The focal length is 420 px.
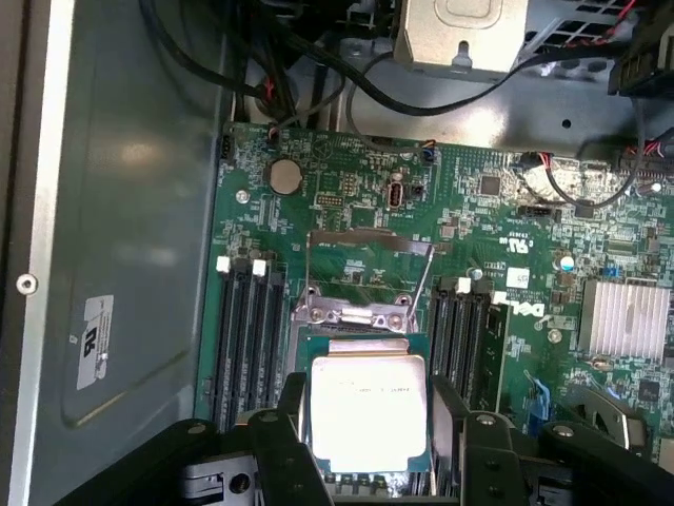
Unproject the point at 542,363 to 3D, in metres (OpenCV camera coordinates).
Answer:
(0.126, 0.064, 0.251)

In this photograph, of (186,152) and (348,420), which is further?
(186,152)

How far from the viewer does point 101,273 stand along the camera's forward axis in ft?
0.456

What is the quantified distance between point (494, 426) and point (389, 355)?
4.5cm

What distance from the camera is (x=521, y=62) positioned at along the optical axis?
24.7cm

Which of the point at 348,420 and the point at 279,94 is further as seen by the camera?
the point at 279,94

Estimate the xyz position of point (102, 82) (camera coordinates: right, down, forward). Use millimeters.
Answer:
(-73, -55, 129)

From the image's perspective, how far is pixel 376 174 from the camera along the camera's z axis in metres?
0.249

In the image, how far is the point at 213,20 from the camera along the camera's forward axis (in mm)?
221

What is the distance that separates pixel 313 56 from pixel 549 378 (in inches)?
8.97

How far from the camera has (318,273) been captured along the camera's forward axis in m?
0.251

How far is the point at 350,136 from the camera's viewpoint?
249 millimetres

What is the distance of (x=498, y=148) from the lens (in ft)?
0.859

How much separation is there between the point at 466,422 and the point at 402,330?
0.463ft

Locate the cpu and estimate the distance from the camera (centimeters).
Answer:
(369, 412), 13.4 centimeters

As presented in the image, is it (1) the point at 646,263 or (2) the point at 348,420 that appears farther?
(1) the point at 646,263

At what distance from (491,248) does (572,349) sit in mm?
80

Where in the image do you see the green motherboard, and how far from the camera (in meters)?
(474,211), 0.249 meters

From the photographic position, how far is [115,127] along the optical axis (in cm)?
13.8
